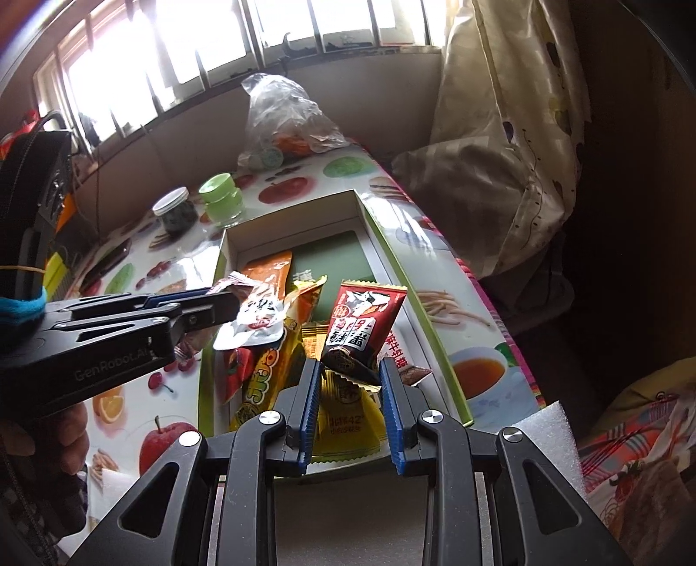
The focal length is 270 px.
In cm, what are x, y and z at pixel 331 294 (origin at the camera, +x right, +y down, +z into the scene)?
(-1.3, -0.1, 22.0)

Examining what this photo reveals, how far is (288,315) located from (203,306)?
0.065 m

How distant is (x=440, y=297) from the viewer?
7.90 inches

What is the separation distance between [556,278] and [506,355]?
524 millimetres

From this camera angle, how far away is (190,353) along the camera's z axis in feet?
0.444

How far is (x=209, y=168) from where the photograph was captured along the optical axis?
0.550 meters

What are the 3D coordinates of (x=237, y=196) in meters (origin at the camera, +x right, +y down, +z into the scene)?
(-0.158, -0.144, 0.346)

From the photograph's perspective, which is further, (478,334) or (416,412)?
(478,334)

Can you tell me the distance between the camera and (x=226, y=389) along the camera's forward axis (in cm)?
15.9

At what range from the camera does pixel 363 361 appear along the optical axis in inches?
4.57

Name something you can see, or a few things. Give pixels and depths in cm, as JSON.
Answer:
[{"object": "dark red snack packet", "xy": [361, 322], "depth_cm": 13.0}, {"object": "yellow packets", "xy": [344, 409], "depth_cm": 11.3}]

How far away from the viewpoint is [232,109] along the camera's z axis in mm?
471

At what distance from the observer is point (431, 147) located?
0.531 m

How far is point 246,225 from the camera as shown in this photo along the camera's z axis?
0.266 meters

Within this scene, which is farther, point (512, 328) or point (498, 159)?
point (512, 328)

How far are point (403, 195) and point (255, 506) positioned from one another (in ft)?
1.099

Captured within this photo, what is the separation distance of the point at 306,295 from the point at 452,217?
45.4 cm

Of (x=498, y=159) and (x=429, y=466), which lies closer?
(x=429, y=466)
